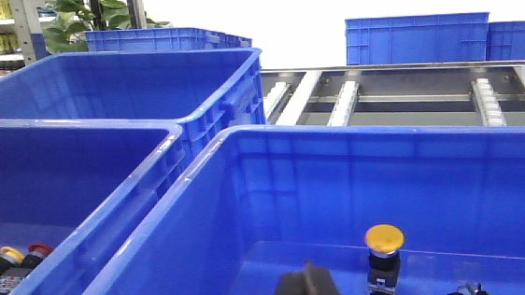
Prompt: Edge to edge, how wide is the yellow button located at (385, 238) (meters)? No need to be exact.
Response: 0.04 meters.

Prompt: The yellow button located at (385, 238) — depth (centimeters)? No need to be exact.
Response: 46 centimeters.

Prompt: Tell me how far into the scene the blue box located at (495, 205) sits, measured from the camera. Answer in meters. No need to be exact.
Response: 0.50 meters.

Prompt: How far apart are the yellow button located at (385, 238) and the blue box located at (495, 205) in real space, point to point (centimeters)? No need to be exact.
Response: 13 centimeters.

